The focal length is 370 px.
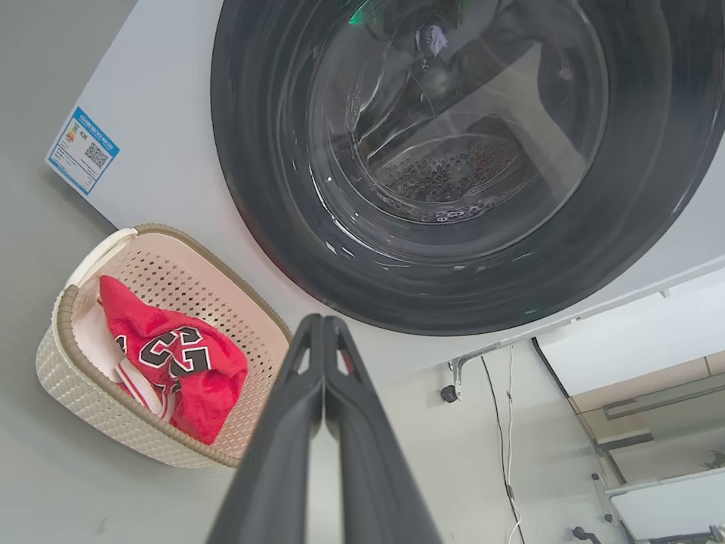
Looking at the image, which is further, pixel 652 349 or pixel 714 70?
pixel 652 349

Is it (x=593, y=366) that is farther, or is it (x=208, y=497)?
(x=593, y=366)

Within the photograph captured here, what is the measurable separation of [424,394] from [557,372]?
115.54 inches

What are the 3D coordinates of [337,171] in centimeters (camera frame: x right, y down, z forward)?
(-3.1, -12.1, 45.2)

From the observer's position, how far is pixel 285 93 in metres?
0.38

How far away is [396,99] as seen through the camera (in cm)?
42.0

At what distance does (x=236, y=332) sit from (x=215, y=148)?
0.863 feet

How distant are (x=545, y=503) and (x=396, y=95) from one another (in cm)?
200.8

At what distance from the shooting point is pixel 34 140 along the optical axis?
1.596 feet

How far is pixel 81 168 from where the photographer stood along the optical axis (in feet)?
1.50

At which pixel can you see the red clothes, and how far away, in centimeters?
(178,363), 38.5 centimeters

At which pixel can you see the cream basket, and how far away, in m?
(72,370), 0.284 m

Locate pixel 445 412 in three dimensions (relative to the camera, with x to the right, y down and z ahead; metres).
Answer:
(0.284, 0.484, 1.269)

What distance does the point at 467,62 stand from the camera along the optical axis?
39.2 cm

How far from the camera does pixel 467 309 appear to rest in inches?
18.09

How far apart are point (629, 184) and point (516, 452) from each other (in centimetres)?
167.7

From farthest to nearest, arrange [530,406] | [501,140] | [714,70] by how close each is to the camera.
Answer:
[530,406], [501,140], [714,70]

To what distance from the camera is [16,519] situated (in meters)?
0.30

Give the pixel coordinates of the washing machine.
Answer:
(162, 151)

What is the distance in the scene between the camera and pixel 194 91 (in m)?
0.39
